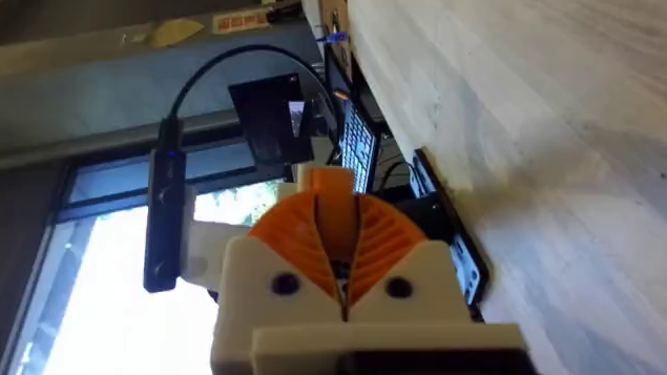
What's the depth to the surface at [620, 263]?
[A] 8 in [B] 13 in [C] 22 in [D] 5 in
[A]
What's the depth to the surface at [77, 157]?
[A] 91 in [B] 137 in
[B]
What's the depth to the surface at [459, 14]?
[A] 5 in [B] 13 in [C] 8 in
[B]
What's the depth to the surface at [544, 121]?
[A] 10 in [B] 18 in
[A]
What's the depth to the surface at [286, 154]?
[A] 45 in [B] 92 in
[B]
What's the depth to the surface at [208, 115]?
[A] 143 in [B] 52 in [C] 32 in [D] 87 in
[A]
